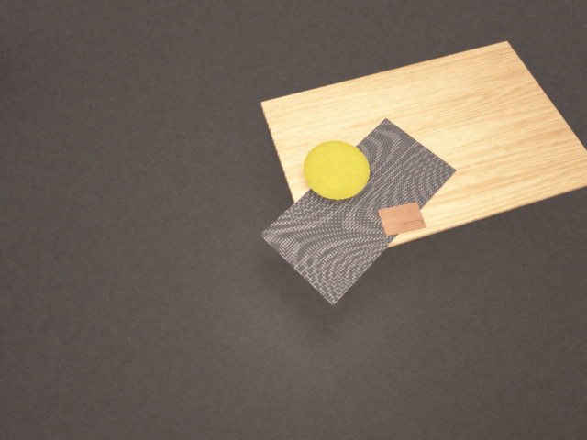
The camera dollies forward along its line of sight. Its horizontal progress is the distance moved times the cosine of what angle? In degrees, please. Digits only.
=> 70
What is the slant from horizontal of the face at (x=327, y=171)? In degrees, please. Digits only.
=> 1
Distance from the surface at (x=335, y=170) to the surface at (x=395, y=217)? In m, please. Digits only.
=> 0.265
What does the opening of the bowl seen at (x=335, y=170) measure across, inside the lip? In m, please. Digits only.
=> 0.222
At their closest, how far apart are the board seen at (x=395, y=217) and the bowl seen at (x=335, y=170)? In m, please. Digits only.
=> 0.091
